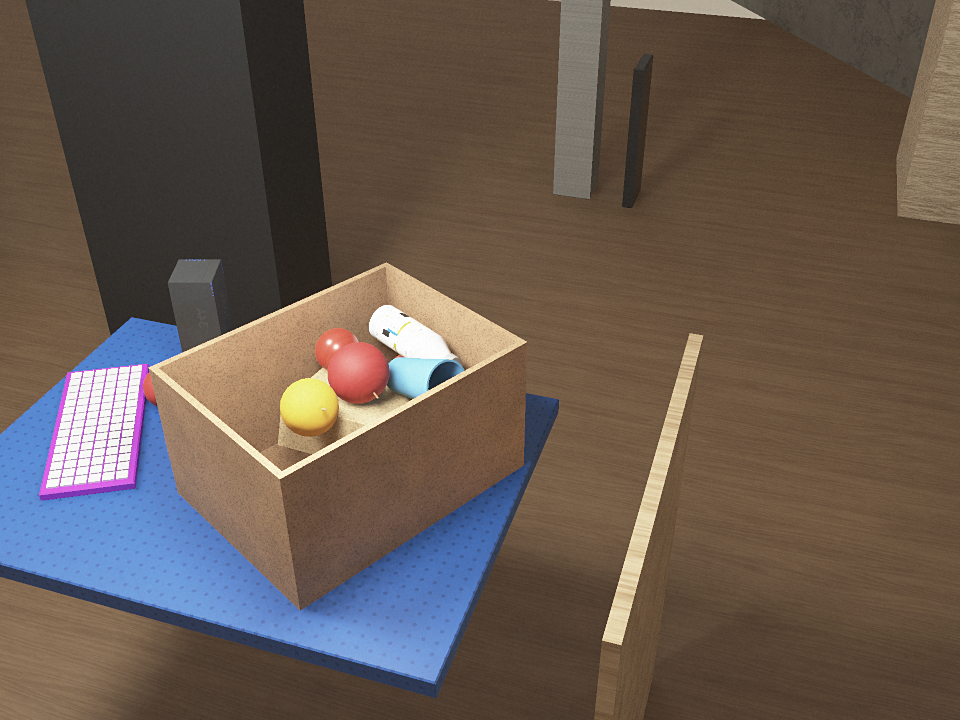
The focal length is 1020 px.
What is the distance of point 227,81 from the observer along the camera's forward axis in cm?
231.5

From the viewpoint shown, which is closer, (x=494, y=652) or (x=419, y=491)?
(x=419, y=491)

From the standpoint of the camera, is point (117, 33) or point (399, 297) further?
point (117, 33)

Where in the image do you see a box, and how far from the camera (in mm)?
(199, 301), 1561 mm

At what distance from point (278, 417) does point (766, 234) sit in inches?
91.41

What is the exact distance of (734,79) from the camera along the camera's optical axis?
4.613 m

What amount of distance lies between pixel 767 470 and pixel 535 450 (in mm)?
1092

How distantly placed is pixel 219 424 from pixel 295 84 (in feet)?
4.877

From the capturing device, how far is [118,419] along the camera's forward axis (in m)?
1.563

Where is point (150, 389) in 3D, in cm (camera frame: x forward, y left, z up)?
(157.9, 51.2, -4.6)

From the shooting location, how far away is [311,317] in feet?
4.846

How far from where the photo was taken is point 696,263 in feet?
10.635

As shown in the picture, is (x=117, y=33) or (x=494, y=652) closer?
(x=494, y=652)

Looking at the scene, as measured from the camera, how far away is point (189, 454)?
1.345 meters

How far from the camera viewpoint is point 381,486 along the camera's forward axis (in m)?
1.283

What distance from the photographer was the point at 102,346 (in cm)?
175.7

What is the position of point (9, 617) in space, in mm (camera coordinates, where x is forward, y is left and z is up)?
(2067, 958, -524)

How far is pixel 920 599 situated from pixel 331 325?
138.6cm
